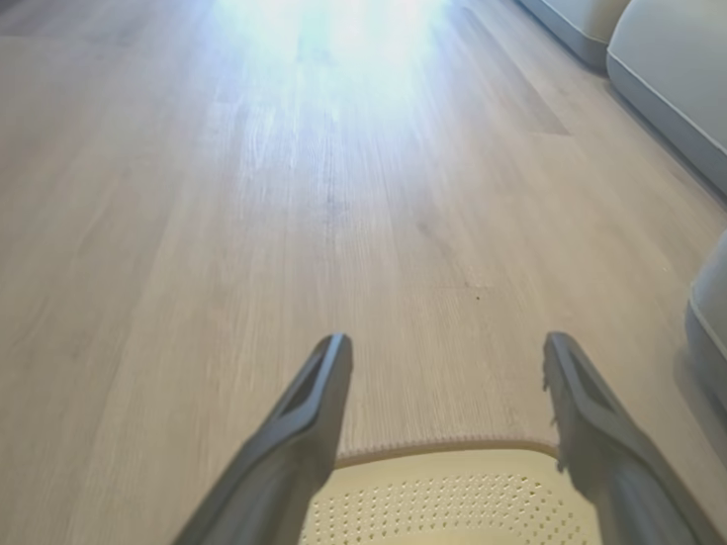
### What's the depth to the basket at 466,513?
Approximately 45.8 centimeters

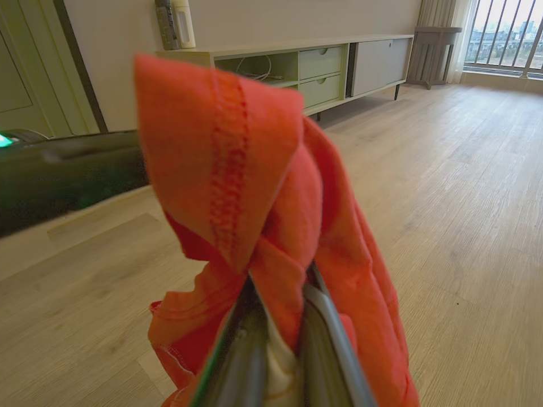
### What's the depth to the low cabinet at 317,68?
Approximately 154.9 centimeters

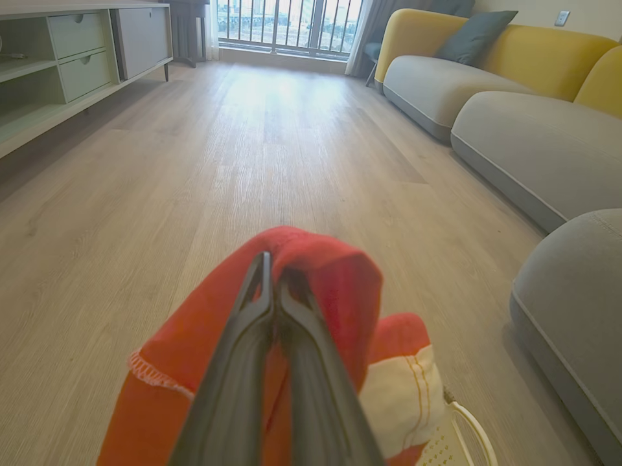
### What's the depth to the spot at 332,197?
Approximately 119.2 centimeters

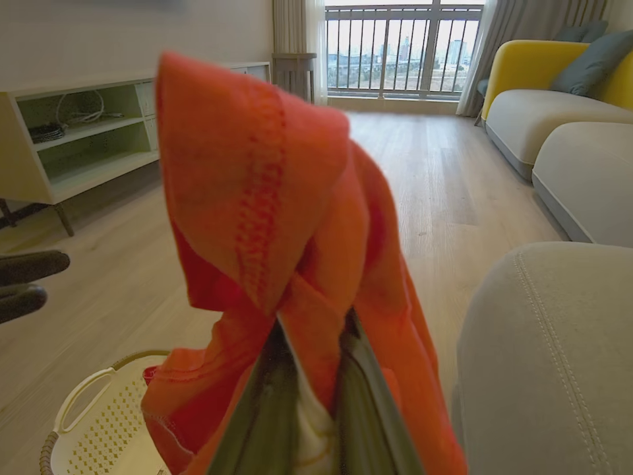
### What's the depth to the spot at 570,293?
Approximately 36.7 centimeters

